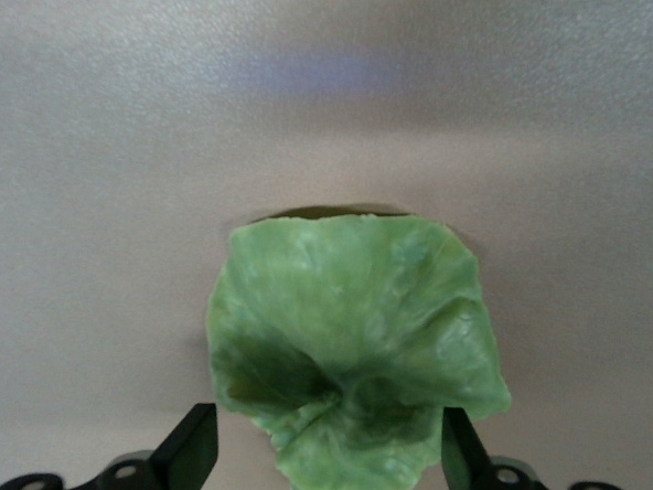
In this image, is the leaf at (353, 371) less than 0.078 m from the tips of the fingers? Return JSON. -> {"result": true}
